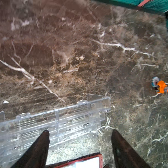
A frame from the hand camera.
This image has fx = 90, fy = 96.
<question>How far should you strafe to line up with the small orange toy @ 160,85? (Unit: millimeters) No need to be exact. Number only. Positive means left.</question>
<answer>-310</answer>
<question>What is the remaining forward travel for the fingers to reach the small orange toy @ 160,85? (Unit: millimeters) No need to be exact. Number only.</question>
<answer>251</answer>
